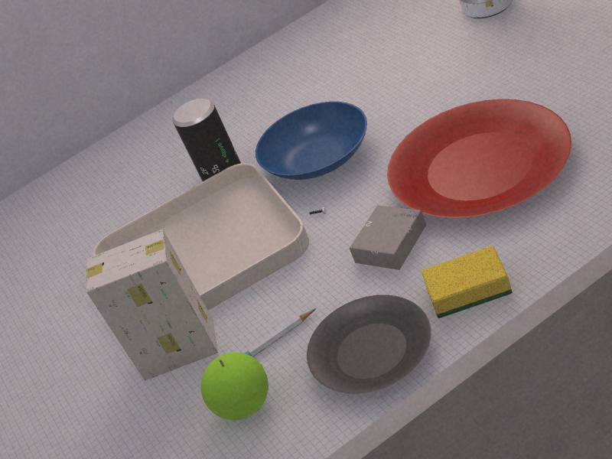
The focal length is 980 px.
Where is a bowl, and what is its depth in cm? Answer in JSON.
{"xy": [312, 140], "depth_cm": 148.9}
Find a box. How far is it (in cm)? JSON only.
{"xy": [151, 304], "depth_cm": 114.7}
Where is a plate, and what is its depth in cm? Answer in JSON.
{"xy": [369, 343], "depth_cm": 113.8}
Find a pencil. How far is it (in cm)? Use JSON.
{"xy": [278, 334], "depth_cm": 119.1}
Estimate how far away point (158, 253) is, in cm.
112.9
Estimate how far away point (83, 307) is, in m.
1.37
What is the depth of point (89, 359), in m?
1.28
